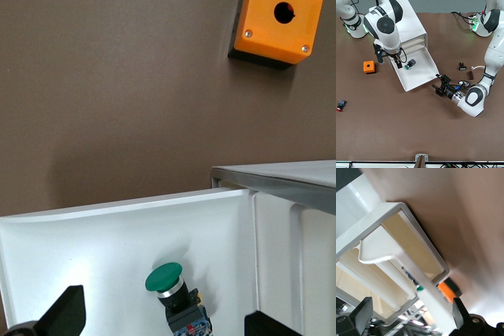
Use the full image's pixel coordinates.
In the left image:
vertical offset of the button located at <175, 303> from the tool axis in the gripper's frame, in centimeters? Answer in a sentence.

Aligning the fingers with the button located at <175, 303>, as seen in the wrist camera, takes a vertical move of 6.5 cm down.

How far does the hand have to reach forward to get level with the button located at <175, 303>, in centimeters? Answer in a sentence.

For the fingertips to be even with the button located at <175, 303>, the arm must advance 10.1 cm.

